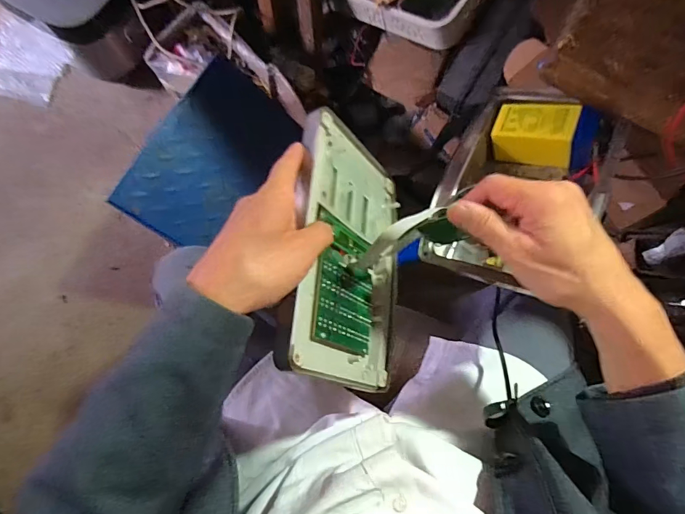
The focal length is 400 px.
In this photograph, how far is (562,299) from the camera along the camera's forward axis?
284 millimetres

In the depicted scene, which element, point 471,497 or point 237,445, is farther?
point 237,445

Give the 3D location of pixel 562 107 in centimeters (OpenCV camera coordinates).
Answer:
(23.4, -15.9, 42.7)

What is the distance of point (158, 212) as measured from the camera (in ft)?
2.356

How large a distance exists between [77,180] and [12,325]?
15.19 inches

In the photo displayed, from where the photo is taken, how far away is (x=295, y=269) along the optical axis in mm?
275

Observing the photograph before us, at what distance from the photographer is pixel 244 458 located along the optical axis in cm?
40.2

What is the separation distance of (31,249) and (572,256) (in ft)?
3.934

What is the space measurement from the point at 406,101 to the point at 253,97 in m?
0.355

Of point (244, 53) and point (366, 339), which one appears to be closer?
point (366, 339)

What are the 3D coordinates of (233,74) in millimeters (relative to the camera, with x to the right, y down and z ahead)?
(-206, -343, 756)

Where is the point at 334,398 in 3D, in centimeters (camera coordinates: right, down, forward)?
(-0.9, 15.8, 44.9)

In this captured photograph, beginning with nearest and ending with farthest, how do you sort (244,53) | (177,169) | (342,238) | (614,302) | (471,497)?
(614,302) → (471,497) → (342,238) → (177,169) → (244,53)

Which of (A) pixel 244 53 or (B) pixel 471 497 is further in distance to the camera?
(A) pixel 244 53

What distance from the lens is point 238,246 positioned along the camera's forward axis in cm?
26.6

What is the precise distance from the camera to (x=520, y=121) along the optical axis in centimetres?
44.4

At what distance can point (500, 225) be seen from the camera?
30.2 centimetres

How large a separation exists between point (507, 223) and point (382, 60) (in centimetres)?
71.5

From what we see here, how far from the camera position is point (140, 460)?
0.784 feet

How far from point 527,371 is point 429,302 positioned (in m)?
0.460

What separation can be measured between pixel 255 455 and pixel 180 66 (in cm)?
83.7

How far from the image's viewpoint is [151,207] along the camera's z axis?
0.707 metres

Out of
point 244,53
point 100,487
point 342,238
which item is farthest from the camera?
point 244,53
